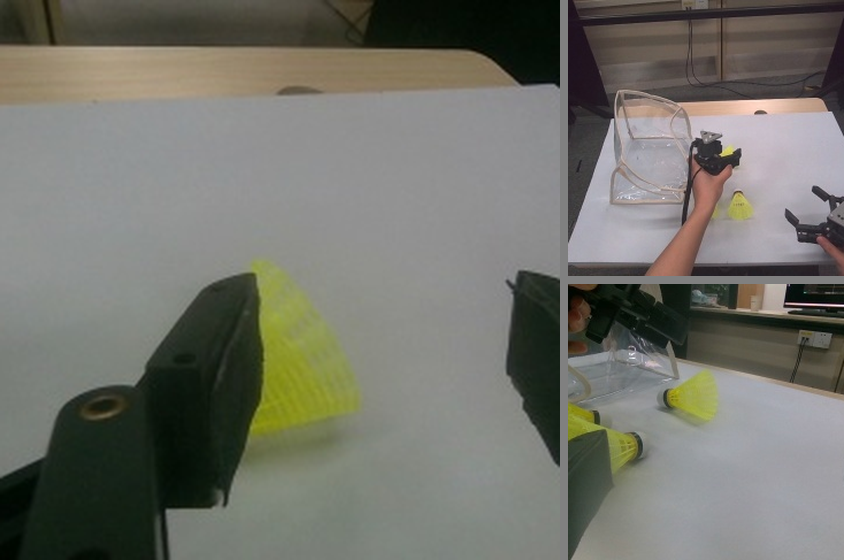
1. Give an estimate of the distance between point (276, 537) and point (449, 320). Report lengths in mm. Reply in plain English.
Just about 131mm.
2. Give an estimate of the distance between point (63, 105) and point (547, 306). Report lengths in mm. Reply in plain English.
Just about 290mm.
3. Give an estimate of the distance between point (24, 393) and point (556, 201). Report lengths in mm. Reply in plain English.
Just about 327mm.
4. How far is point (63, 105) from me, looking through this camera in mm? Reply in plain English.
Estimated at 297mm.
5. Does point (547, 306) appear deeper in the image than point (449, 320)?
nope
